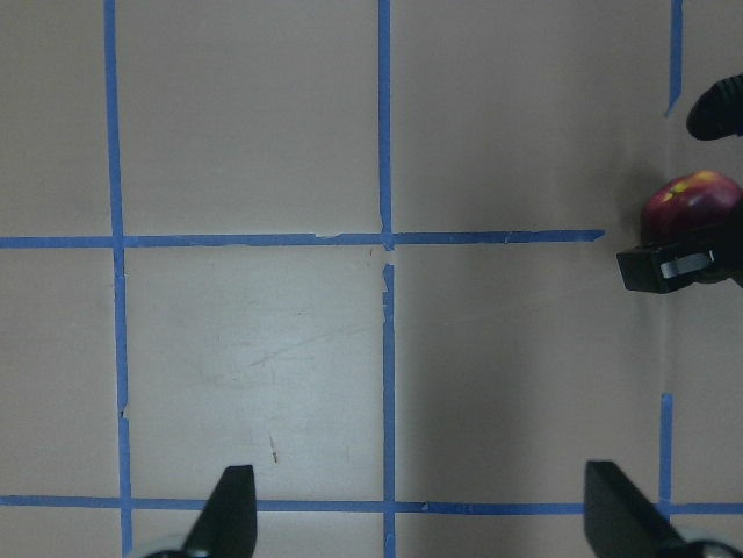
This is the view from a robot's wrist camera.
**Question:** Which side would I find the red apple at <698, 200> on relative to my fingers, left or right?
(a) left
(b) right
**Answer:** (b) right

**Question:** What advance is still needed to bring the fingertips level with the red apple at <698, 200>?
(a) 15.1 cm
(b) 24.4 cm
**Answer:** (b) 24.4 cm

